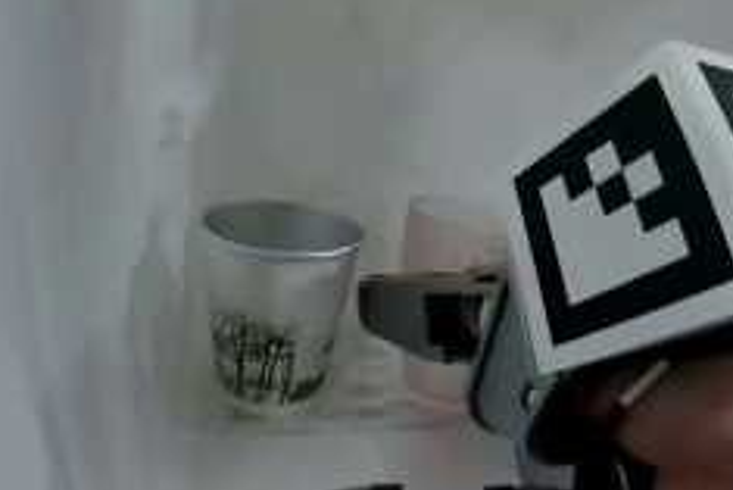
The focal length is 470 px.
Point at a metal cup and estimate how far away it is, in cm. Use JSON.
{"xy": [279, 263], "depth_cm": 17.6}
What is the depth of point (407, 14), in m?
0.254
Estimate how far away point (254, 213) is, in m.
0.219
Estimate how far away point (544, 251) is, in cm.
12.7
